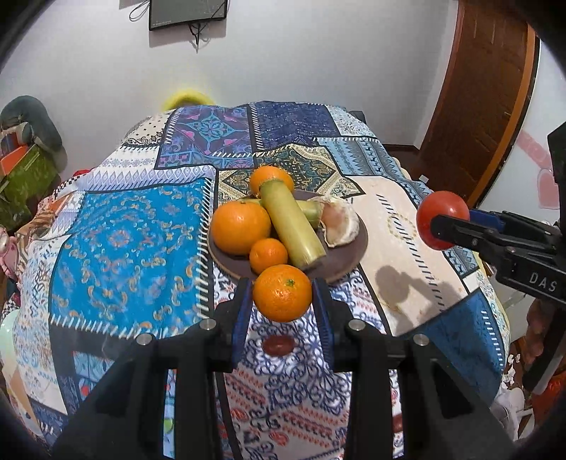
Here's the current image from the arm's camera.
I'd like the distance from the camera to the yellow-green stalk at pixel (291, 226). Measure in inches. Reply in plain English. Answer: The camera is separated from the yellow-green stalk at pixel (291, 226) by 8in.
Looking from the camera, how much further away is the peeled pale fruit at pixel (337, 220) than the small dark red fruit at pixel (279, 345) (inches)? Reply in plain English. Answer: The depth gap between the small dark red fruit at pixel (279, 345) and the farther peeled pale fruit at pixel (337, 220) is 4in.
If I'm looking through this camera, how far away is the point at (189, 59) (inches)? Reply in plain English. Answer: The distance from the camera to the point at (189, 59) is 32in.
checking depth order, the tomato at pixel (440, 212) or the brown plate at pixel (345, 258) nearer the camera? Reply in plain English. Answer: Looking at the tomato at pixel (440, 212) and the brown plate at pixel (345, 258), the camera sits closer to the tomato.
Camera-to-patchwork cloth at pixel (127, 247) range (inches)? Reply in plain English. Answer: From the lens, the patchwork cloth at pixel (127, 247) is about 9in away.
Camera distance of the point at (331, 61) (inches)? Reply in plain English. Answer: The picture puts the point at (331, 61) at a depth of 41in.
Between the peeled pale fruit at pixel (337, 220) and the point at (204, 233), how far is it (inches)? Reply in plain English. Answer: Between the point at (204, 233) and the peeled pale fruit at pixel (337, 220), the distance is 7in.
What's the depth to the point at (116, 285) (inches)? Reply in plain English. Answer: The distance from the camera to the point at (116, 285) is 7in.
